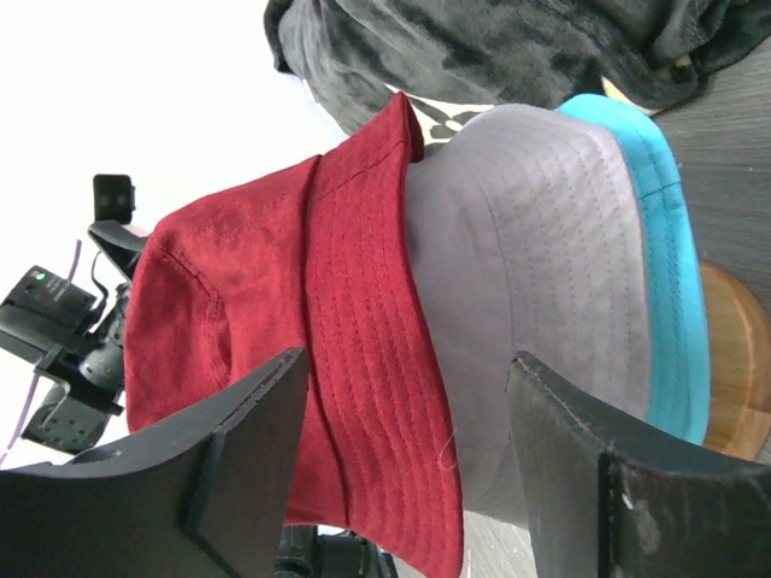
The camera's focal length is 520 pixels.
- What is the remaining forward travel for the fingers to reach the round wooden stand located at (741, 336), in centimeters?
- Something like 6.9 cm.
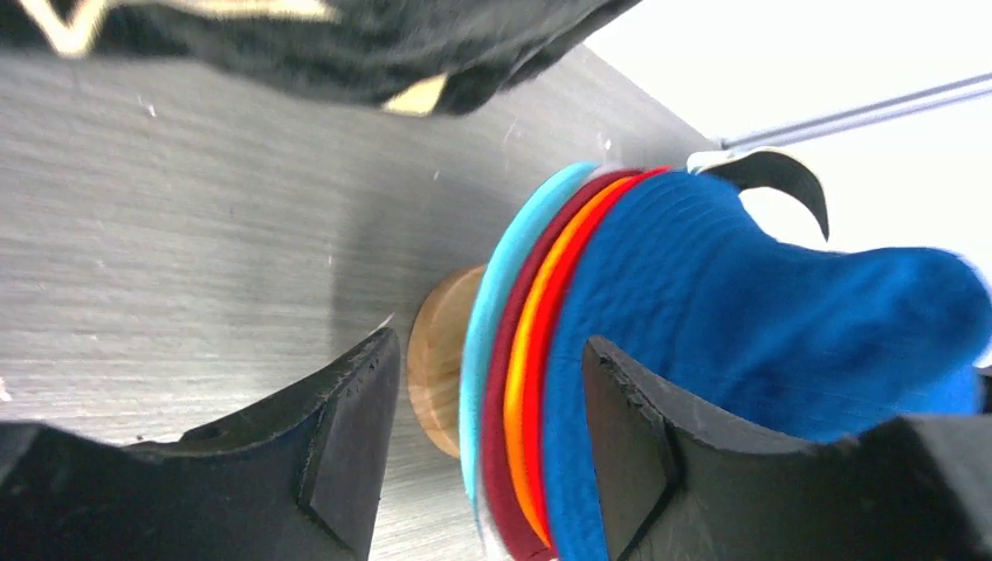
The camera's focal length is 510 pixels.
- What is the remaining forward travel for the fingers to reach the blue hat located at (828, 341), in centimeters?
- Something like 2.3 cm.
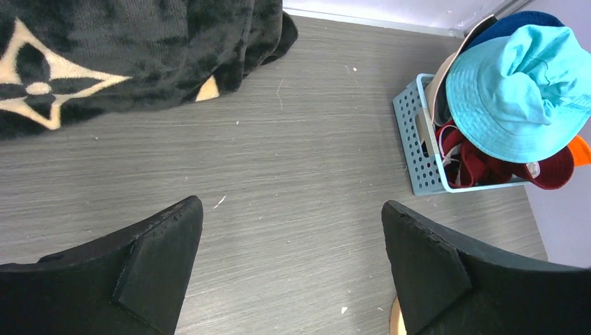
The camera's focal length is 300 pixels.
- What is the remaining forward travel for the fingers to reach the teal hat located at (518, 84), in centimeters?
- Something like 27.5 cm.
